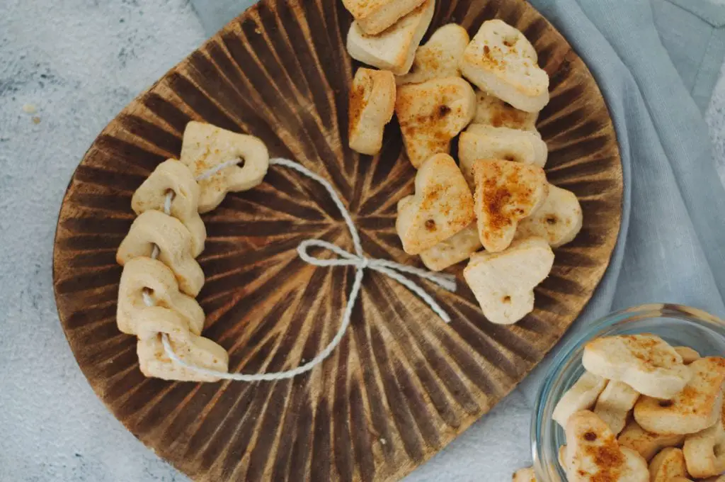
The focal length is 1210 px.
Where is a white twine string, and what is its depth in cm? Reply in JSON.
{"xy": [319, 262], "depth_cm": 51.9}
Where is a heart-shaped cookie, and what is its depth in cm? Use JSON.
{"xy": [638, 363], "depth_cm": 46.7}
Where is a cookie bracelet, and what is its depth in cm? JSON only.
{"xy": [183, 241], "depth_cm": 50.3}
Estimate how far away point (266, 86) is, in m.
0.530
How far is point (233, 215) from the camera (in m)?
0.527
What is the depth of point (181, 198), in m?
0.504
